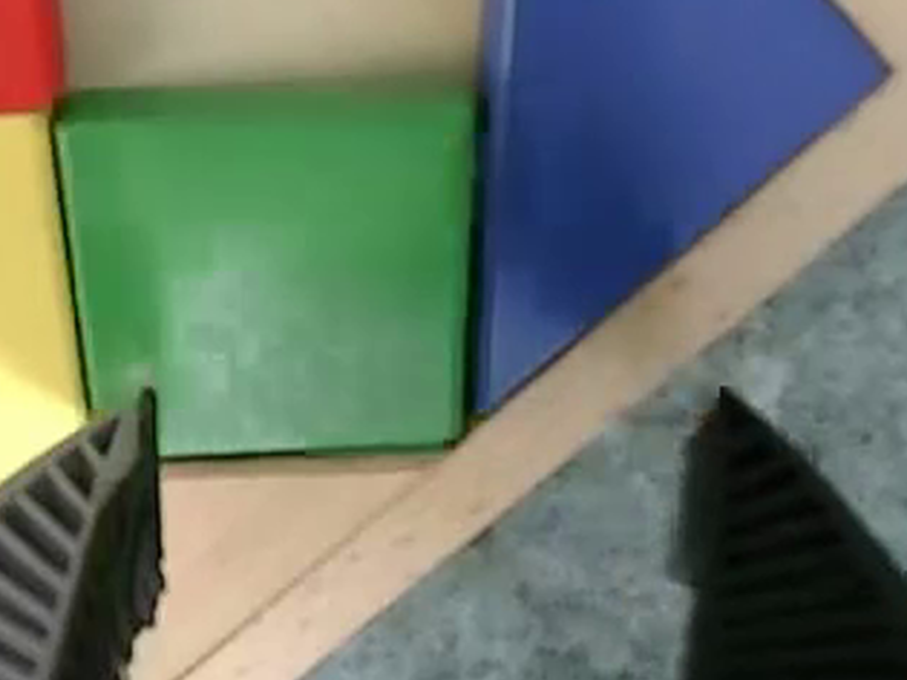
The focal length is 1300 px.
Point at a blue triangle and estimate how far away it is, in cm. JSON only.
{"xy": [666, 56], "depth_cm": 11.4}
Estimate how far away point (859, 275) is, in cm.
13.5
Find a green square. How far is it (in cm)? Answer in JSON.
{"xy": [269, 240], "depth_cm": 11.7}
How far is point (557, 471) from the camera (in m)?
0.145
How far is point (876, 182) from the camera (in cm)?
12.0
